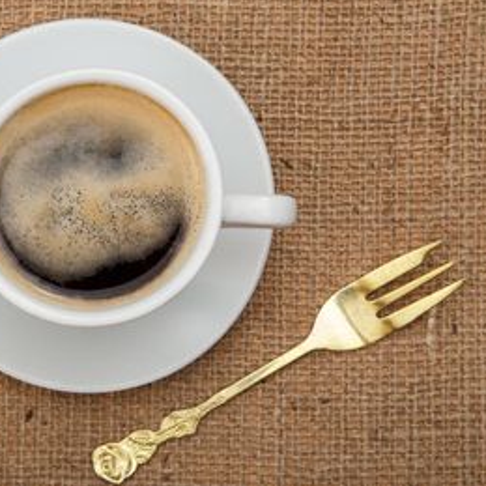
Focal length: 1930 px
**Ignoring perspective, which is bigger, the gold fork or the ornate fork handle at (178, 423)?**
The gold fork.

**How far back from the lens is the coffee, in cm?**
About 67.9 centimetres.

**How far away does the white coffee cup sit from the point where this was shot, in cm?**
About 66.9 centimetres.

